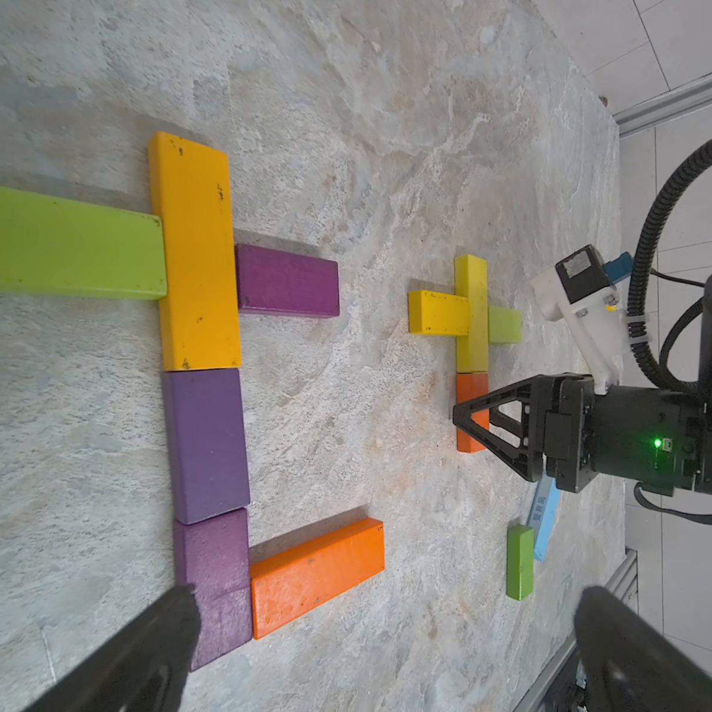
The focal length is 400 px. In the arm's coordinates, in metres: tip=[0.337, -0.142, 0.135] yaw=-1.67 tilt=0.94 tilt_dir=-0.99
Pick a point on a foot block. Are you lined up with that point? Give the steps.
Foot block: pixel (201, 394)
Where the gripper would land if it went straight down: (205, 514)
Error right in the picture ≈ -0.004 m
Error up in the picture ≈ 0.048 m
Picture right, in the arm's axes = (cos(yaw), sin(yaw)) = (cos(-1.67), sin(-1.67)) = (-0.099, -0.995)
Picture up, in the arm's axes = (-sin(yaw), cos(yaw)) = (0.995, -0.099)
Move = error right × picture right + error up × picture up = -0.004 × (-0.099, -0.995) + 0.048 × (0.995, -0.099) = (0.048, -0.001) m
Goal = tip + move = (0.337, -0.142) + (0.048, -0.001) = (0.385, -0.143) m
Length of the move = √(0.048² + (-0.001)²) = 0.048 m
Lined up (within 0.02 m)? 0.048 ≥ 0.02, so no
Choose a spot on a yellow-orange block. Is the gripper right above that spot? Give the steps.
Yellow-orange block: pixel (189, 171)
Where the gripper would land if it went straight down: (205, 514)
Error right in the picture ≈ -0.012 m
Error up in the picture ≈ 0.133 m
Picture right, in the arm's axes = (cos(yaw), sin(yaw)) = (cos(-1.67), sin(-1.67)) = (-0.099, -0.995)
Picture up, in the arm's axes = (-sin(yaw), cos(yaw)) = (0.995, -0.099)
Move = error right × picture right + error up × picture up = -0.012 × (-0.099, -0.995) + 0.133 × (0.995, -0.099) = (0.134, -0.001) m
Goal = tip + move = (0.337, -0.142) + (0.134, -0.001) = (0.471, -0.143) m
Length of the move = √(0.134² + (-0.001)²) = 0.134 m
Lined up (within 0.02 m)? 0.134 ≥ 0.02, so no
